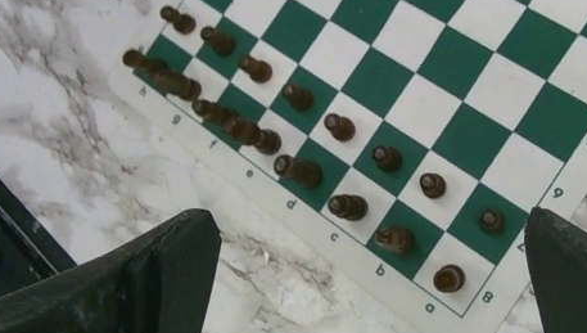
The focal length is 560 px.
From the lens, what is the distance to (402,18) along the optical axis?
36.4 cm

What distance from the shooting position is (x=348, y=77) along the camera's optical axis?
0.374m

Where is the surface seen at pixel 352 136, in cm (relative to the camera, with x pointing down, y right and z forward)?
(-1.9, 4.0, 36.6)

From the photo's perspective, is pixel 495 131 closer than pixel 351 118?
Yes

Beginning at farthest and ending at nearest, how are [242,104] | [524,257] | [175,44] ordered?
[175,44] → [242,104] → [524,257]

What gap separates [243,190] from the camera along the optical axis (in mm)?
392

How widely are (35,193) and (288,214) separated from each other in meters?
0.210

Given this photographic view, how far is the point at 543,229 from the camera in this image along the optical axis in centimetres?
12.4

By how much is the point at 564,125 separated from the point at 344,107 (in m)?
0.141

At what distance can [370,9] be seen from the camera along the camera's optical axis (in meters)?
0.374

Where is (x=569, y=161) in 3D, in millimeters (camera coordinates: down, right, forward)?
(-3, 164, 310)

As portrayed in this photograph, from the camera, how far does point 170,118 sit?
424mm

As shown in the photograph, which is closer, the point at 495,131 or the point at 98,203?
the point at 495,131

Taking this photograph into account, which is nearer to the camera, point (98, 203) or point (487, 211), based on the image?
point (487, 211)

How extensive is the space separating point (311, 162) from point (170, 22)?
0.149m

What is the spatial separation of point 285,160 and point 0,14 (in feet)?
1.035

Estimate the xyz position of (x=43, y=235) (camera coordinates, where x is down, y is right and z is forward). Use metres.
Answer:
(0.051, -0.184, 0.454)

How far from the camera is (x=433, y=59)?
0.352 m

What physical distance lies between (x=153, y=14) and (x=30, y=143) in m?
0.140

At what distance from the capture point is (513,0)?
337 mm

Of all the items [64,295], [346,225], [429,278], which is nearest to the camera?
[64,295]

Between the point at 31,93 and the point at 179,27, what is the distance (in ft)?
0.462

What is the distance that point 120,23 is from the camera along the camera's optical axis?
457 mm
